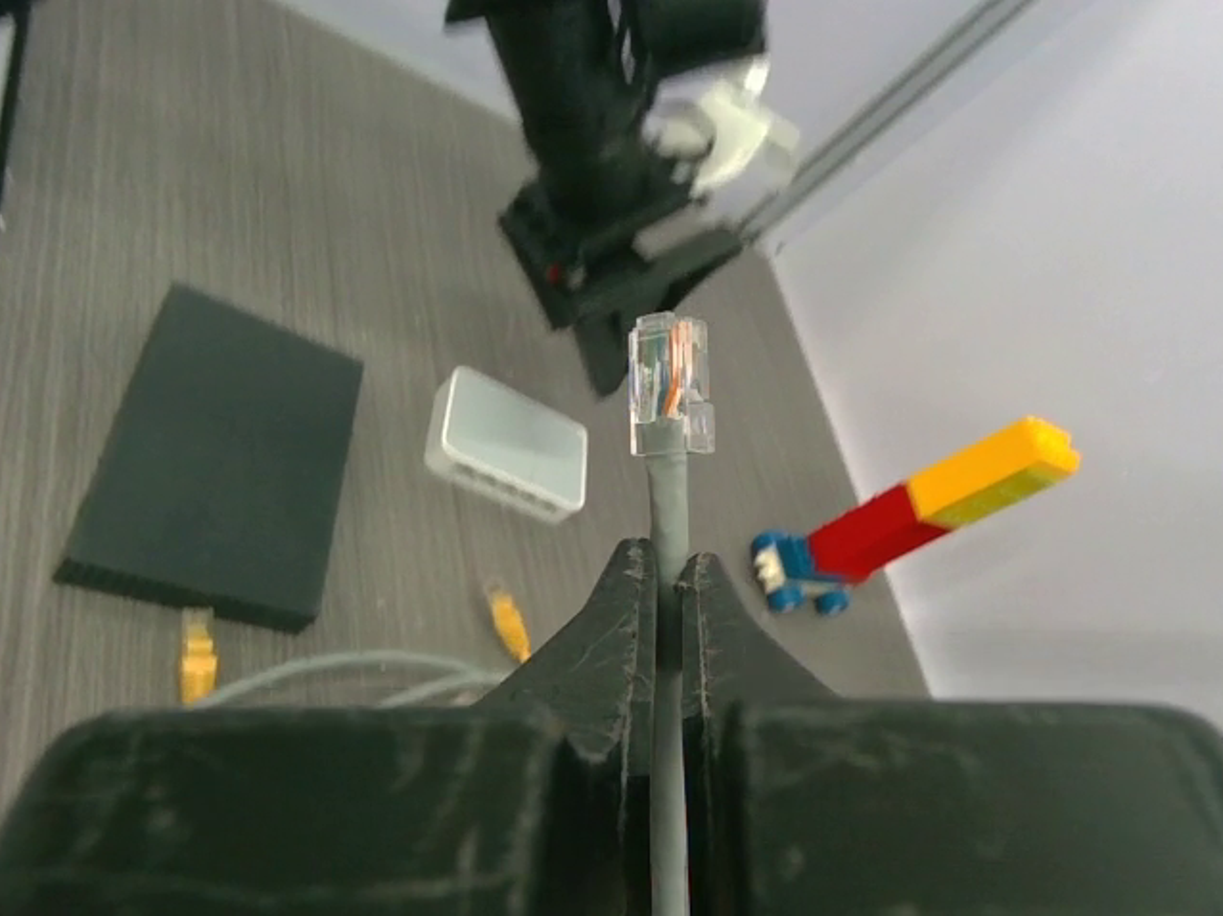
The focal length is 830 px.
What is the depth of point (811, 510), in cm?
78.2
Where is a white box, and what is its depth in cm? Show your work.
Pixel: (505, 445)
Edges: (434, 413), (585, 484)
Size in the image = sqrt((585 - 434)^2 + (484 - 413)^2) = 167 px
True size ≈ 10.6 cm
Distance from the camera = focal length * true size / size in the image = 830 * 10.6 / 167 = 52.7 cm
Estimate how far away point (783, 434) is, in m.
0.814
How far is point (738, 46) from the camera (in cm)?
35.2
